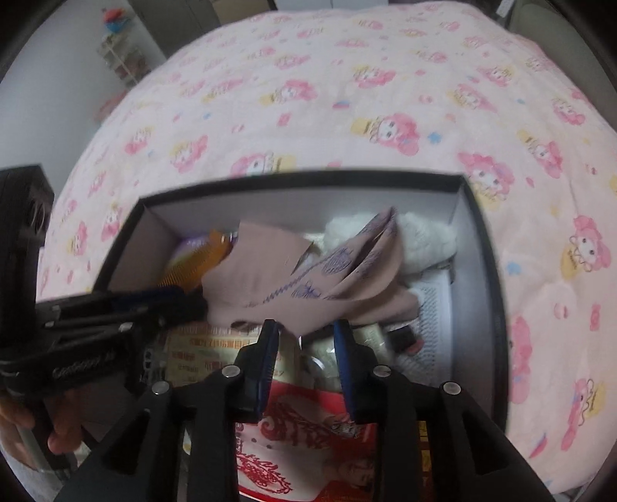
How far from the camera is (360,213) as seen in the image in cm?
16.9

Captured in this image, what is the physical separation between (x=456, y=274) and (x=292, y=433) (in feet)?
0.508

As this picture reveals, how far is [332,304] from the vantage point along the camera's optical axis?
12.7 centimetres

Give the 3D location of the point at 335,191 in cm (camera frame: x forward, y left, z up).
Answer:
(16.0, -2.1, 5.1)

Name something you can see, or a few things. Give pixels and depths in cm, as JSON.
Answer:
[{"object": "pale pink sheet", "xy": [308, 97], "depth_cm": 32.8}]

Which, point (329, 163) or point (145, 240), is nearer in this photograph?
point (145, 240)

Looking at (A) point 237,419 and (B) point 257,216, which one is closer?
(A) point 237,419

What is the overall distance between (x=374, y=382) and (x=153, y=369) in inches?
6.43

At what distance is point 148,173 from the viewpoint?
0.357m

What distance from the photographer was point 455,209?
0.146 meters

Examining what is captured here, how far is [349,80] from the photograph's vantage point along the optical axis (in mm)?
326

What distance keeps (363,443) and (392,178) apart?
15.9cm

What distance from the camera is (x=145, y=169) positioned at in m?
0.365

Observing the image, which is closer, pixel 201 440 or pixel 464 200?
pixel 201 440

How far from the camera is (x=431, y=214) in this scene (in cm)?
15.4

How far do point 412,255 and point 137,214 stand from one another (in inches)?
9.79

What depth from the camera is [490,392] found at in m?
0.077

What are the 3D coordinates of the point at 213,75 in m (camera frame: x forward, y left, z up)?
(0.468, 0.256, 0.523)
